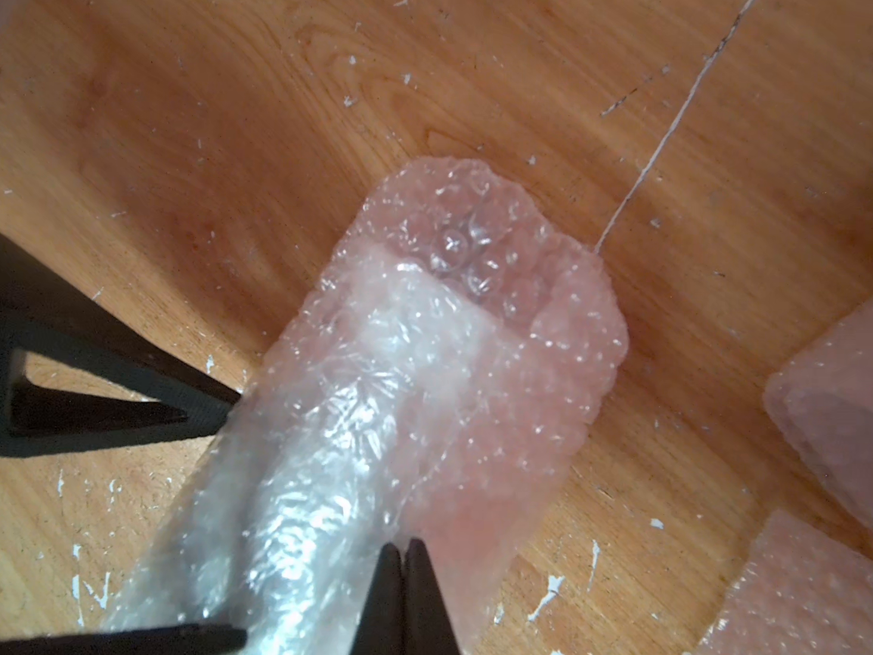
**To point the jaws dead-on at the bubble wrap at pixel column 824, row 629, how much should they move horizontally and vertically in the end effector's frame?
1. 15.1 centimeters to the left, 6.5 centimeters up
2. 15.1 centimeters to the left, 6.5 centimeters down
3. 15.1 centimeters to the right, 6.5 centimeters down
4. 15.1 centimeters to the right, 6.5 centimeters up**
3. 15.1 centimeters to the right, 6.5 centimeters down

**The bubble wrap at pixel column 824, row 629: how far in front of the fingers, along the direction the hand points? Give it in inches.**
1.0 inches.

